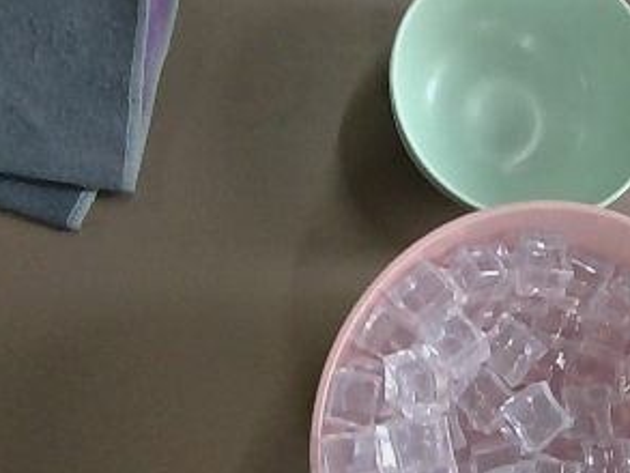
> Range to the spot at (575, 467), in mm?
431 mm
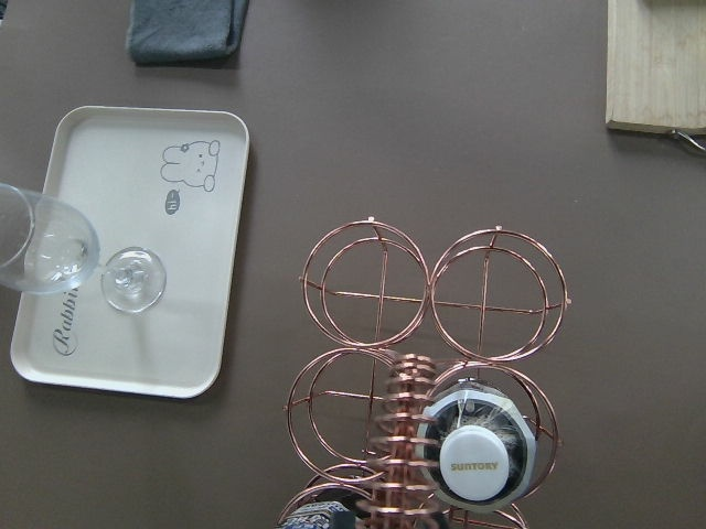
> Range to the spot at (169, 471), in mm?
496 mm
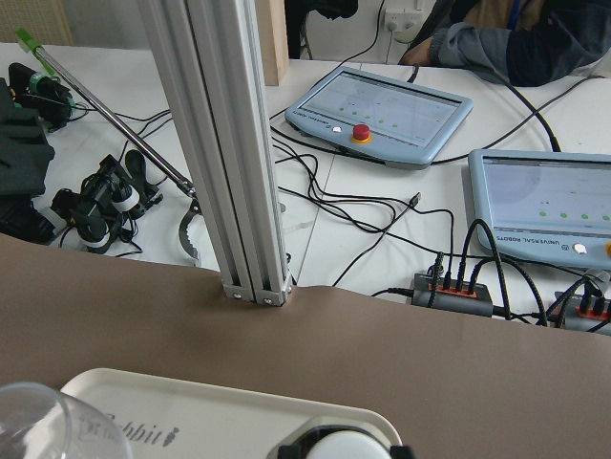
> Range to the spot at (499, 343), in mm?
421 mm
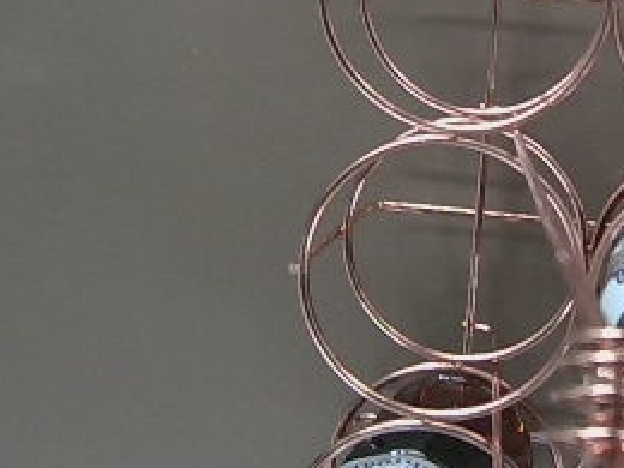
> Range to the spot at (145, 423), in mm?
509 mm
